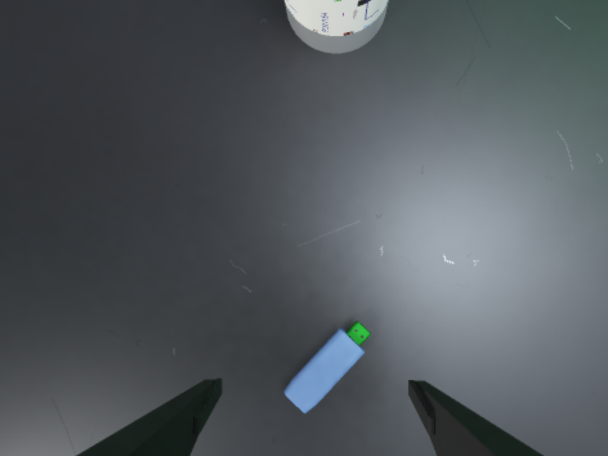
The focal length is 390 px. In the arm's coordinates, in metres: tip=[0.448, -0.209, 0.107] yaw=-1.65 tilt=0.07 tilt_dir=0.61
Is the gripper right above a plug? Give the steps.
Plug: at (327, 366)
Where the gripper would land: (318, 364)
Gap right in the picture ≈ 0.004 m
Gap up in the picture ≈ -0.001 m
Picture right, in the arm's axes = (cos(yaw), sin(yaw)) = (cos(-1.65), sin(-1.65)) = (-0.079, -0.997)
Picture up, in the arm's axes = (-sin(yaw), cos(yaw)) = (0.997, -0.079)
Move = gap right × picture right + gap up × picture up = 0.004 × (-0.079, -0.997) + (-0.001) × (0.997, -0.079) = (-0.001, -0.004) m
Goal = tip + move = (0.448, -0.209) + (-0.001, -0.004) = (0.447, -0.213) m
Distance to move = √((-0.001)² + (-0.004)²) = 0.004 m
Lined up (within 0.02 m)? 0.004 < 0.02, so yes
